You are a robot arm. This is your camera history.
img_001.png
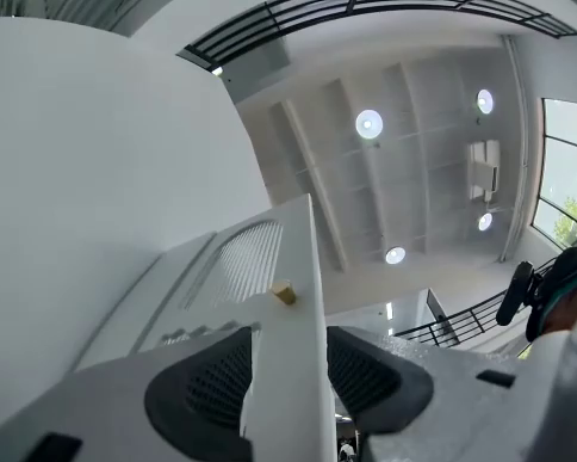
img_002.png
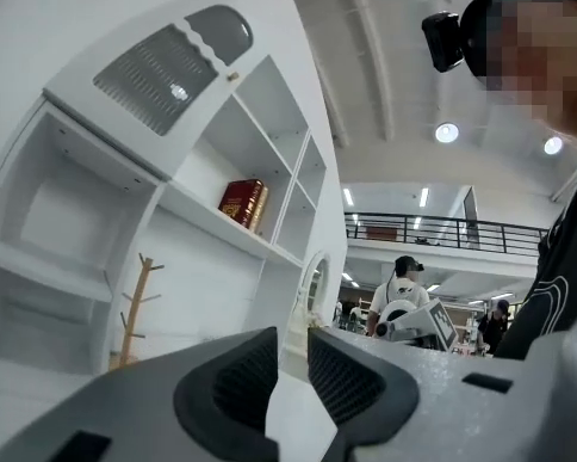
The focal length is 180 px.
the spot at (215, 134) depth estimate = 2 ft
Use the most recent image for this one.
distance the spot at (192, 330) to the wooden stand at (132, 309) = 1 ft
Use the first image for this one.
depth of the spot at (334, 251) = 18 ft
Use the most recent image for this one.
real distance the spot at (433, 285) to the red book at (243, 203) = 21 ft
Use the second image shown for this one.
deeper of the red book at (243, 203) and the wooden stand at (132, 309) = the red book
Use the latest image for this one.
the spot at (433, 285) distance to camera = 15 ft
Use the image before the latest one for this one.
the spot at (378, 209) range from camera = 15 ft
